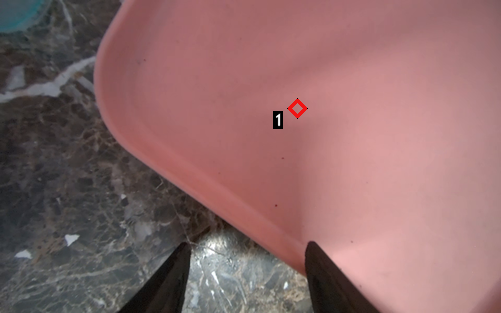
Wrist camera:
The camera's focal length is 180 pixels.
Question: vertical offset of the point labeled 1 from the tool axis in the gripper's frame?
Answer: Looks like 6.4 centimetres up.

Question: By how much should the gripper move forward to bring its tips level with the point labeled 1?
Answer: I'd say 3.5 centimetres.

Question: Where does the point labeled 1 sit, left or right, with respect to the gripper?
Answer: The point labeled 1? right.

